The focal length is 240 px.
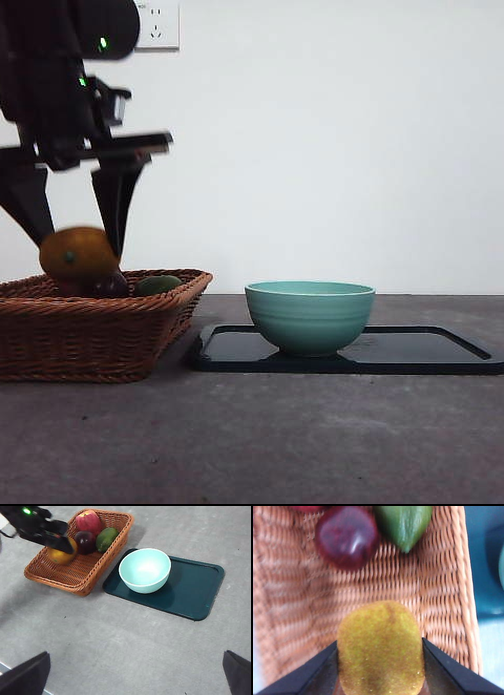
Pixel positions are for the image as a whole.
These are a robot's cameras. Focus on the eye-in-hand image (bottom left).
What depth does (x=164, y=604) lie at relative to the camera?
0.530 metres

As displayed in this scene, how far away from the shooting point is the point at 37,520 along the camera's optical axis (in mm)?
489

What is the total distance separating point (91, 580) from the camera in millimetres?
561

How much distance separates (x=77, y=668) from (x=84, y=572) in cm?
26.7

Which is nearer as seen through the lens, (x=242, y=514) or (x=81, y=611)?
(x=81, y=611)

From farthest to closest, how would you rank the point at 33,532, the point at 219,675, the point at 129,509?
the point at 129,509 → the point at 33,532 → the point at 219,675

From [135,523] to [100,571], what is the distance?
243 mm

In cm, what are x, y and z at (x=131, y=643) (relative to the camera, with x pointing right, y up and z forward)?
(1.3, -9.0, 49.1)

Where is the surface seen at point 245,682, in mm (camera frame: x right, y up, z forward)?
(51, -35, 98)

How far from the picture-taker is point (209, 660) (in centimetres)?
43.4

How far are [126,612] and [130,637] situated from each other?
69 millimetres

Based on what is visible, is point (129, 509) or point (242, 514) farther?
point (129, 509)

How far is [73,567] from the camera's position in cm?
66.3

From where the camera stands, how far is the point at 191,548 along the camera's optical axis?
24.55 inches

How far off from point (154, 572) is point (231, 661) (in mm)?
476

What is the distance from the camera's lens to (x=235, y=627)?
1.520 feet

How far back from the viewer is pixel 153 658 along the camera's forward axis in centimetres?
46.1
